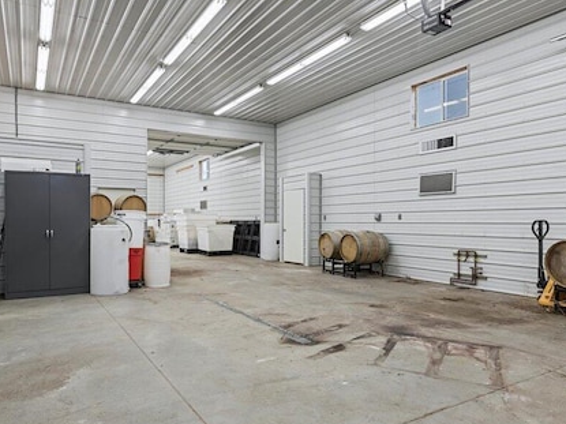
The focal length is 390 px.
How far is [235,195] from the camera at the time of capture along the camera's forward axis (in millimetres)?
15435

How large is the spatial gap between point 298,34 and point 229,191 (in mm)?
9225

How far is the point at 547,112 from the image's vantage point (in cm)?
677

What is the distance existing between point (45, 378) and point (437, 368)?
323cm

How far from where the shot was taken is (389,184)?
9392mm

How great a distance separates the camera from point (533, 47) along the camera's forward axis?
700 centimetres

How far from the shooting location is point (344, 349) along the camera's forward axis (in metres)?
3.83

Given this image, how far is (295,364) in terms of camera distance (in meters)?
3.40

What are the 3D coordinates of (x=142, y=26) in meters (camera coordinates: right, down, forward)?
(-2.42, -3.15, 6.76)

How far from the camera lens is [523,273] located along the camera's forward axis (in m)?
6.90

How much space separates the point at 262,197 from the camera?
1319 centimetres

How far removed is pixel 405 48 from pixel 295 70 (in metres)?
2.29

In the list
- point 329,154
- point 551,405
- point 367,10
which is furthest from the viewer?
point 329,154

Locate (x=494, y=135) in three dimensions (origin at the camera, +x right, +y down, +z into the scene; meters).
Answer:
(3.78, -1.35, 7.45)

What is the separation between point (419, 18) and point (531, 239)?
407cm

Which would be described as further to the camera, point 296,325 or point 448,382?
point 296,325

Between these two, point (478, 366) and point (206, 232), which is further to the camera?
point (206, 232)

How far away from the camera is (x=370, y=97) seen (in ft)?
32.6

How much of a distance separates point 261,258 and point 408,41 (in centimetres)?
762

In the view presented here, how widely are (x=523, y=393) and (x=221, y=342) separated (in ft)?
8.56

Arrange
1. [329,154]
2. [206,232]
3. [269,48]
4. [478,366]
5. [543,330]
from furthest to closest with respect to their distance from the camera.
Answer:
1. [206,232]
2. [329,154]
3. [269,48]
4. [543,330]
5. [478,366]

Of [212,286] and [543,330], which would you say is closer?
[543,330]

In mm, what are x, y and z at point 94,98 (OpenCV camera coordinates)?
(-5025, -2988, 10320)
